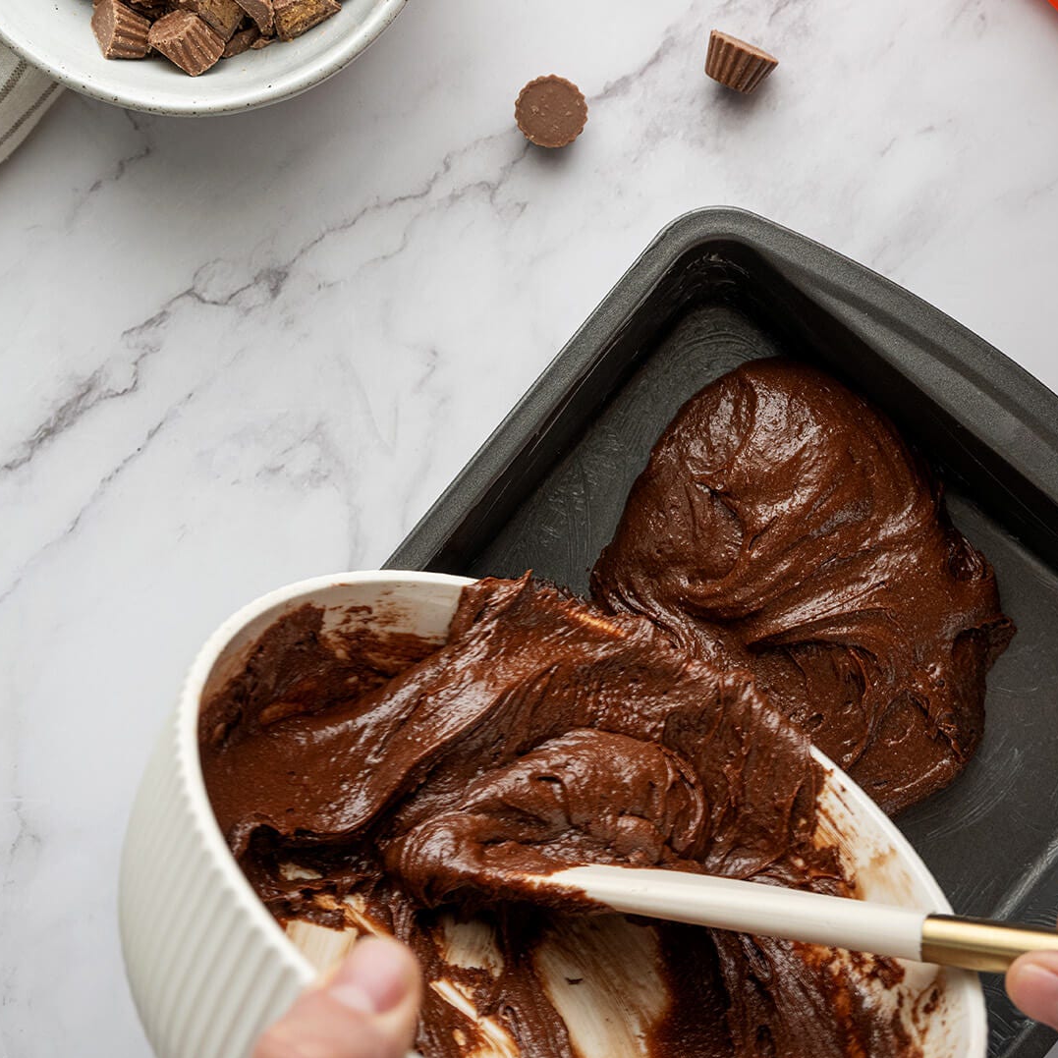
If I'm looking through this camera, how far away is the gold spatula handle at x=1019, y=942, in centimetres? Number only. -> 38
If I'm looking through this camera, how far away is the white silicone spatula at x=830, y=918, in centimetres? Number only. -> 40
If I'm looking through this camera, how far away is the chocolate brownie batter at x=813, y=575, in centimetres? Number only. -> 50
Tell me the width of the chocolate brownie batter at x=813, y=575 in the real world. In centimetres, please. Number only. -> 9
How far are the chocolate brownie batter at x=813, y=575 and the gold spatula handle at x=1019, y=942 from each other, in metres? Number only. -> 0.15
